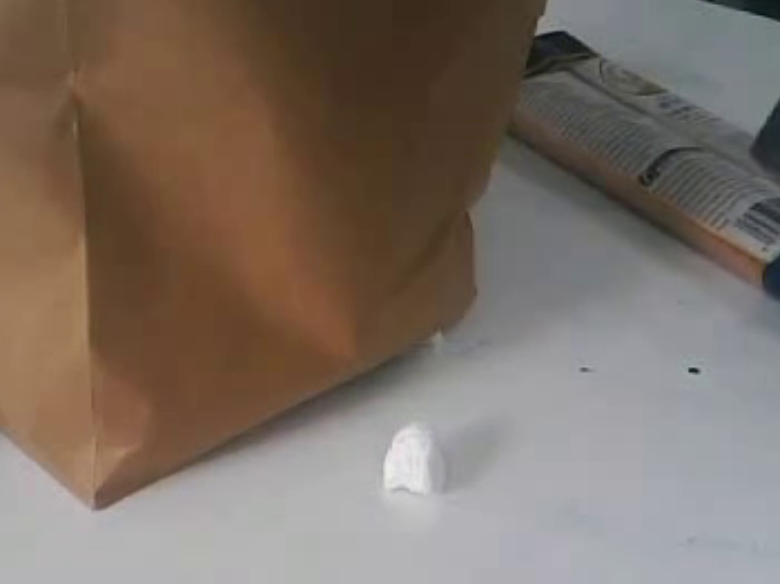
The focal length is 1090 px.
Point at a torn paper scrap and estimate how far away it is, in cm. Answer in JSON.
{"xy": [415, 471], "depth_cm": 38.1}
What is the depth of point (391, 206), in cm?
37.0
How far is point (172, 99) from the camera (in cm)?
29.7
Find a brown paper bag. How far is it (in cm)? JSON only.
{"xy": [174, 161], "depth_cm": 31.0}
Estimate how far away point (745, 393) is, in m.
0.422
